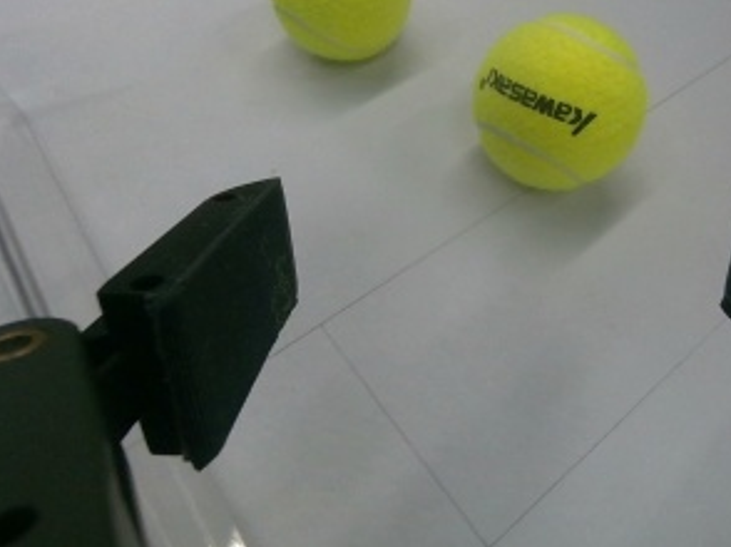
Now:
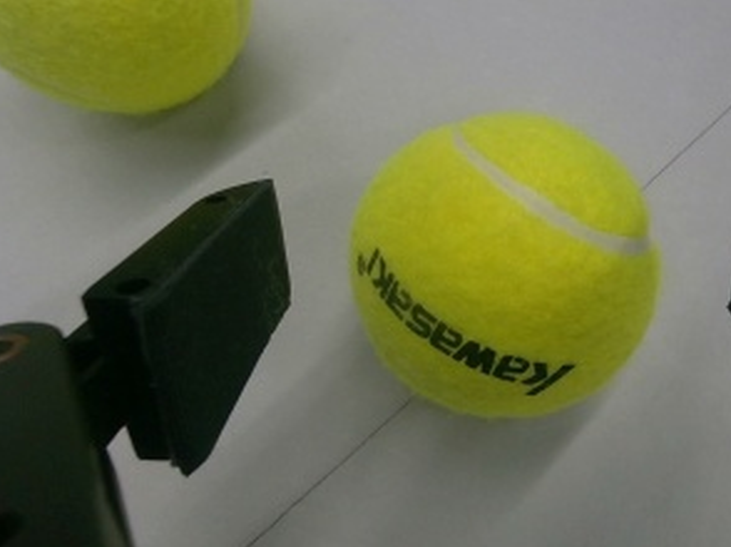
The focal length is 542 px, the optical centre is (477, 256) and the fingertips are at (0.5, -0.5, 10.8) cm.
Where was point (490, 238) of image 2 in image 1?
[551, 45]
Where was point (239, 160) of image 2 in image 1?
[394, 92]
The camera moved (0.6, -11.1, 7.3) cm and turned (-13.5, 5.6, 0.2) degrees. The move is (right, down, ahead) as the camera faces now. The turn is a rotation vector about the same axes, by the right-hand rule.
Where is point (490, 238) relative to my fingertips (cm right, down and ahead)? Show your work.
In image 1: (551, 45)
Lens distortion: small
Without the rotation = (551, 45) rotated by (13.5, -5.6, -0.2) degrees = (503, -118)
Disparity in y = -118 - 238 = -356 px
Pixels from centre = -118 - 256 = -374 px
Depth = (focal length * move down - pixels from centre * move ahead) / disparity = (542 * (-11.1) - (-374) * 7.3) / (-356) = (-6016.2 - (-2730.2)) / (-356) = -3286 / (-356) = 9.2 cm
Right of the camera = (x - centre x) * depth / focal length = (490 - 477) * 9.2 / 542 = 0.2 cm
Down from the camera = (y - centre y) * depth / focal length = (238 - 256) * 9.2 / 542 = -0.3 cm
From the fingertips = (right, down, depth) - fingertips = (0.2, -0.3, 9.2) - (0.5, -0.5, 10.8) = (-0.3, 0.2, -1.6) cm
Would closing now pinch that exact spot? yes
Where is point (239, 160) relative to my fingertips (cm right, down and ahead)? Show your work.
In image 1: (394, 92)
Lens distortion: small
Without the rotation = (394, 92) rotated by (13.5, -5.6, -0.2) degrees = (325, -66)
Disparity in y = -66 - 160 = -226 px
Pixels from centre = -66 - 256 = -322 px
Depth = (focal length * move down - pixels from centre * move ahead) / disparity = (542 * (-11.1) - (-322) * 7.3) / (-226) = (-6016.2 - (-2350.6)) / (-226) = -3665.6 / (-226) = 16.2 cm
Right of the camera = (x - centre x) * depth / focal length = (239 - 477) * 16.2 / 542 = -7.1 cm
Down from the camera = (y - centre y) * depth / focal length = (160 - 256) * 16.2 / 542 = -2.9 cm
From the fingertips = (right, down, depth) - fingertips = (-7.1, -2.9, 16.2) - (0.5, -0.5, 10.8) = (-7.6, -2.4, 5.4) cm
Would closing now pinch that exact spot? no
